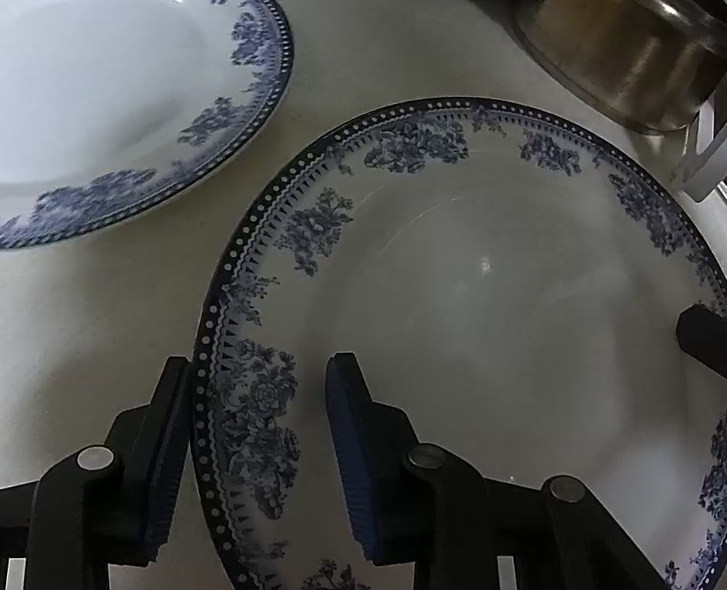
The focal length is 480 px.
Is the point at column 19, row 79 less than 0.25 m away from where the picture was taken? True or false? Answer: True.
Which of the point at column 234, row 454 and the point at column 373, row 195 is at the front, depth-wise? Answer: The point at column 234, row 454.
Quick one: the point at column 57, row 85 or the point at column 399, row 497, which is farther out from the camera? Answer: The point at column 57, row 85.
What depth would a depth sensor at the camera report for the point at column 167, row 53 in metres? Answer: 0.178 m.
The point at column 264, row 52 — depth in metres? Answer: 0.174 m.
I need the actual distance from the point at column 234, row 454 to the point at column 373, row 195, not the on-screen one. Use metres. Answer: 0.090 m.
